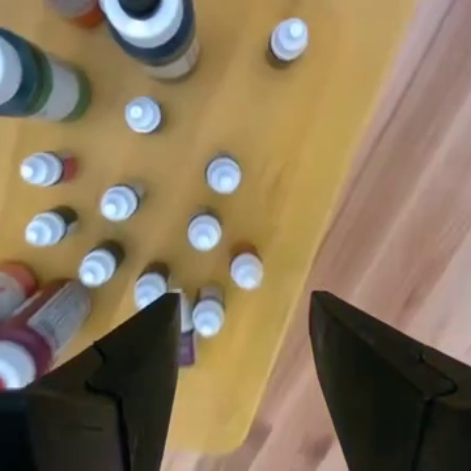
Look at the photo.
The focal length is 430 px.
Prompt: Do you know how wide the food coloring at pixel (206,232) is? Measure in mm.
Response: roughly 18 millimetres

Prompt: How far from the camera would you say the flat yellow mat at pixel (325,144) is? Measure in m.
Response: Close to 0.247 metres.

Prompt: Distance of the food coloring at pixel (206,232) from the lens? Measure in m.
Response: The food coloring at pixel (206,232) sits about 0.218 metres away.

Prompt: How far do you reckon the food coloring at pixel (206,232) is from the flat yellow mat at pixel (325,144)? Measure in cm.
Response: Around 9.1 centimetres, point to point.

